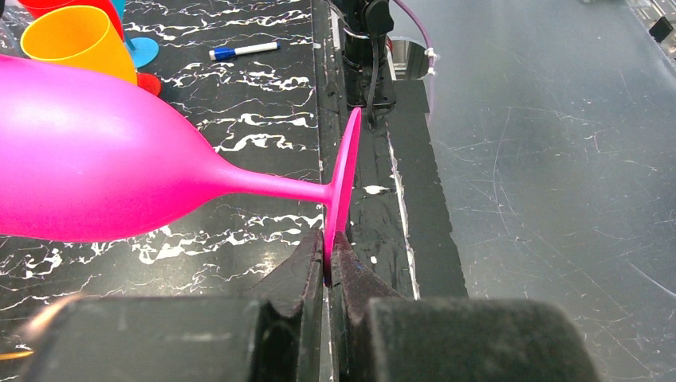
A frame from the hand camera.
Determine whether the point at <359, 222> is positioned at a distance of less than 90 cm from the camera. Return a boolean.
true

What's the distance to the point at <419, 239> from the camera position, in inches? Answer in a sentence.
The point at <419, 239> sits 15.5 in from the camera.

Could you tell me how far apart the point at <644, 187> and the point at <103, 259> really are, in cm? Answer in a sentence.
Measured in 3D, the distance from the point at <644, 187> to the point at <103, 259> is 65.8 cm.

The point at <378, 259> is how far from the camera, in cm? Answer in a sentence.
The z-distance from the camera to the point at <378, 259> is 38.9 cm.

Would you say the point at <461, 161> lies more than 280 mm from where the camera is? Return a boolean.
true

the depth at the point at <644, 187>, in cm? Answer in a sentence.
Seen from the camera, the point at <644, 187> lies at a depth of 42.0 cm.

